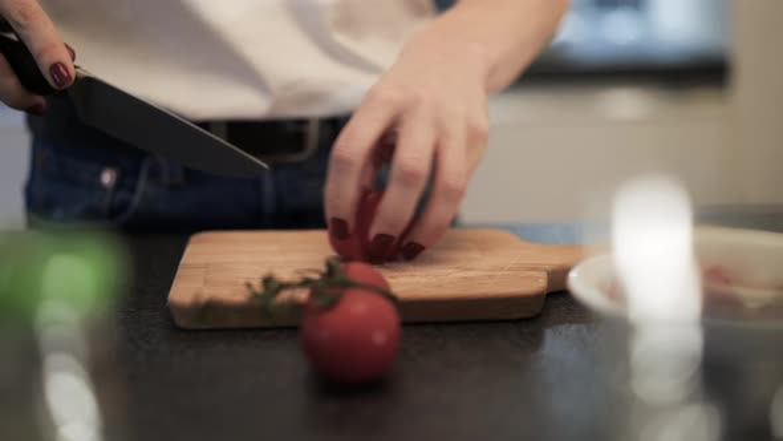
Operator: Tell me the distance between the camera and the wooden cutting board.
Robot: Roughly 83.9 cm.
